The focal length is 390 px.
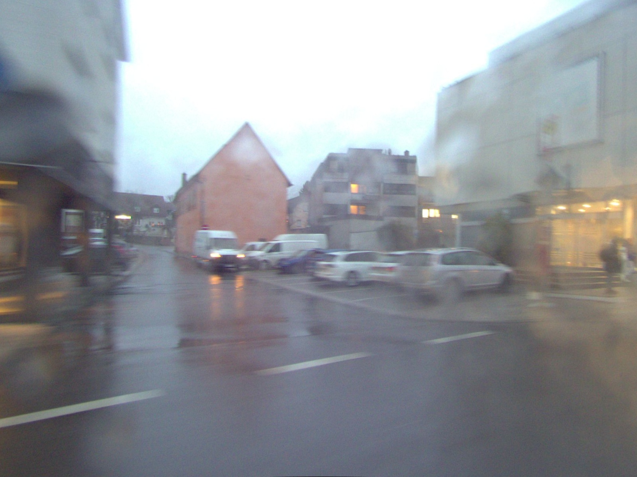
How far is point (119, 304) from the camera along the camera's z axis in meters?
10.4

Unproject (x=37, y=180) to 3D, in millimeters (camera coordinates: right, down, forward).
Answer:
(-5517, -1103, 7750)

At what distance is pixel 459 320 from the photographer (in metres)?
8.49

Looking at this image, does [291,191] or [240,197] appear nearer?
[240,197]

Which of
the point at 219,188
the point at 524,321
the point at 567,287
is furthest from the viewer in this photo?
the point at 219,188

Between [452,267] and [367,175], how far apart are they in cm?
4112

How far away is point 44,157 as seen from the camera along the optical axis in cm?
793

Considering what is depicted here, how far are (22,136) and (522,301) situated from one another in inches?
467

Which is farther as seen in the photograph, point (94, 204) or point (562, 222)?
point (562, 222)

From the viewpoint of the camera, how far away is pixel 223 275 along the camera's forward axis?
2465 centimetres

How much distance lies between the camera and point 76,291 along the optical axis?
11346mm

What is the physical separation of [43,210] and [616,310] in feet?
43.2

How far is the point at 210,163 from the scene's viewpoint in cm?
3510

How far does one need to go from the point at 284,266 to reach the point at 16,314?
16.4 m

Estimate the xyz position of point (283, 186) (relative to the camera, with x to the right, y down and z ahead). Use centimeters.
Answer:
(-340, -492, 3847)

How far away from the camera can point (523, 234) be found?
20.4 metres

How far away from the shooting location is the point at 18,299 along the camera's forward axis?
7.61 metres

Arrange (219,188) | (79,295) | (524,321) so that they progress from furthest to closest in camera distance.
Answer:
(219,188) > (79,295) > (524,321)

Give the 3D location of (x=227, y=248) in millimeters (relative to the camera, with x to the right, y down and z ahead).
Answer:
(-5781, 626, 24966)

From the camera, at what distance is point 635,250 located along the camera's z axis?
53.7ft

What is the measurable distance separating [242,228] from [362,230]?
11113 millimetres

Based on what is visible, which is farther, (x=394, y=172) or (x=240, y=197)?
(x=394, y=172)

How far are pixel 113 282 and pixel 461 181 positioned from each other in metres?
19.4
